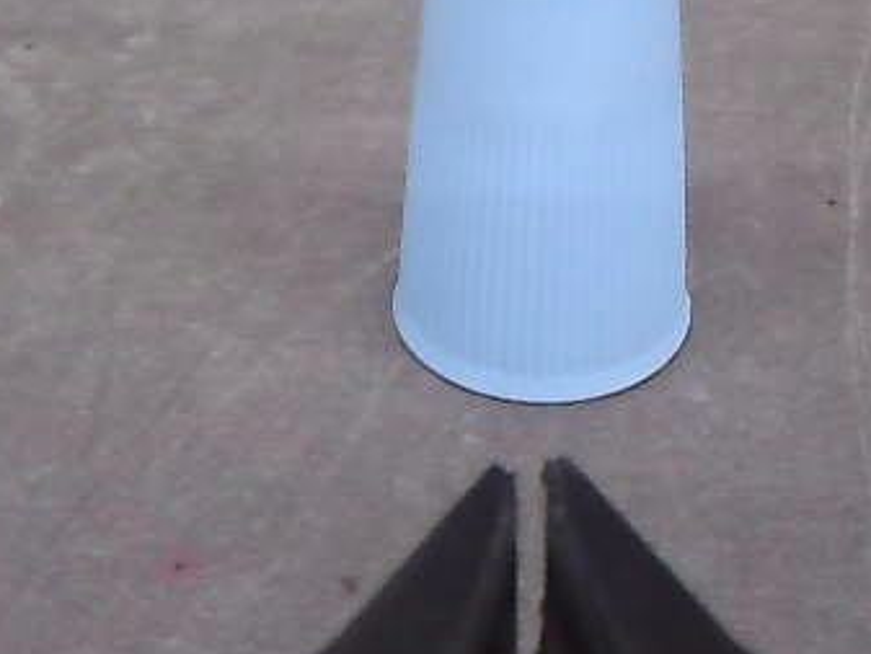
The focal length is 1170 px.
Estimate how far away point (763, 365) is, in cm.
31.1
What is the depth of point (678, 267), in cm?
30.8
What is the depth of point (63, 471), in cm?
27.3
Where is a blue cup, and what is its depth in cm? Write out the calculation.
Location: (538, 293)
Endpoints: (409, 148), (683, 148)
Apparent size = 683 - 409 = 274 px
Real size ≈ 6.7 cm
Depth = focal length × real size / apparent size = 1170 × 6.7 / 274 = 28.6 cm
